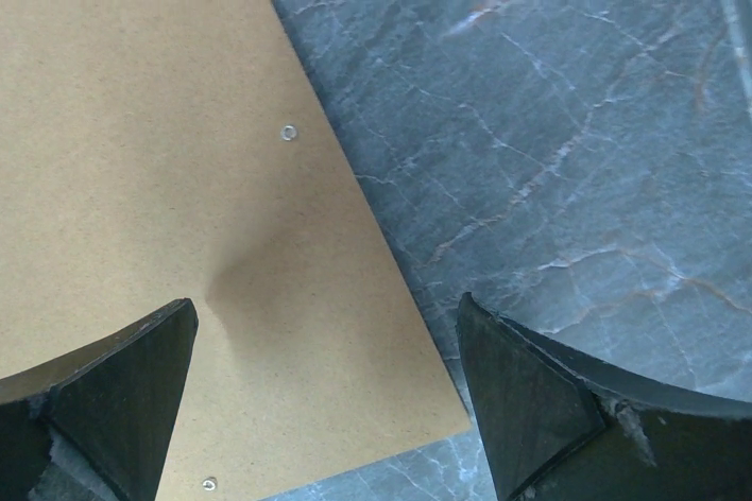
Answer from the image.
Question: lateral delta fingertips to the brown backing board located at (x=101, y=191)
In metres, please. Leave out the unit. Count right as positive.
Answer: -0.080

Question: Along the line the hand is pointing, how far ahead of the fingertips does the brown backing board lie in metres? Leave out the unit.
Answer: 0.041

